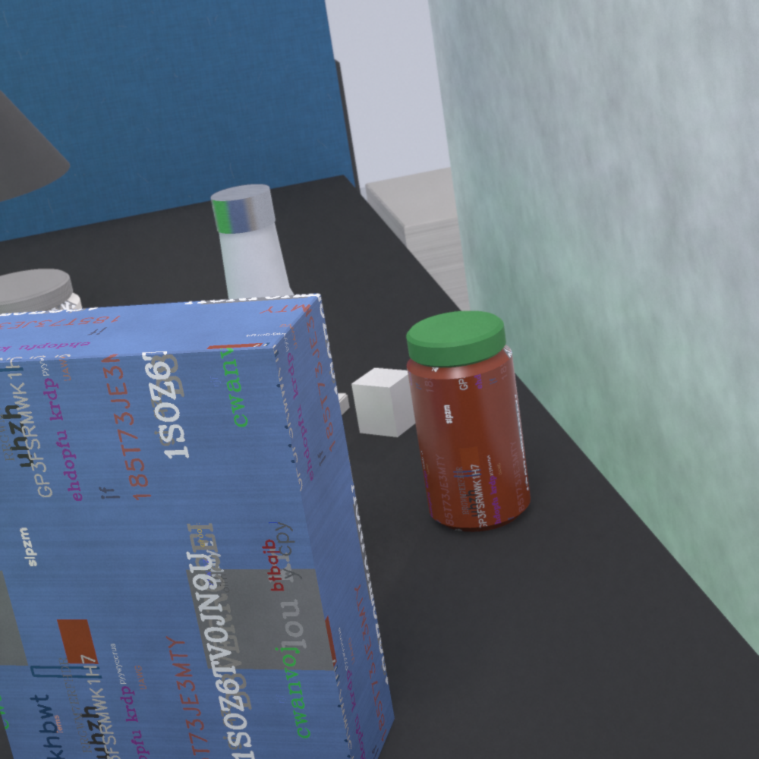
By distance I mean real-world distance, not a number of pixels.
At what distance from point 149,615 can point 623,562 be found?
0.947ft

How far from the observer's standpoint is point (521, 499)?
860mm

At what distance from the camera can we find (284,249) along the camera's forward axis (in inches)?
59.40

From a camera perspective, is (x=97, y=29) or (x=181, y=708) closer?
(x=181, y=708)

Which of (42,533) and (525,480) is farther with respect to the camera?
(525,480)

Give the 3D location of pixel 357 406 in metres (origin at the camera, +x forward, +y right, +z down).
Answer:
(1.018, -0.016, 0.019)

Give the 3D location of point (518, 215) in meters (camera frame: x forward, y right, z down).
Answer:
(1.546, 0.146, -0.172)

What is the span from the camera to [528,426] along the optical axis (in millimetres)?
992

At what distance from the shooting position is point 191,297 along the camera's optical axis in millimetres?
1399

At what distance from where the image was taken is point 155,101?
1.717 meters

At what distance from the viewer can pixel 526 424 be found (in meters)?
0.995

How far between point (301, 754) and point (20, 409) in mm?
191

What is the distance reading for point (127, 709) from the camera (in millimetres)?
652

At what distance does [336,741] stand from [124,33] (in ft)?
4.014

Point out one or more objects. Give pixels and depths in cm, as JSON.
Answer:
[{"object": "jar", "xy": [467, 420], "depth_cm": 82.8}]

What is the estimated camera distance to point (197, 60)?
1.710m

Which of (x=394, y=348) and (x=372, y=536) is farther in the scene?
(x=394, y=348)

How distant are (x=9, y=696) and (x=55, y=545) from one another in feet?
0.291
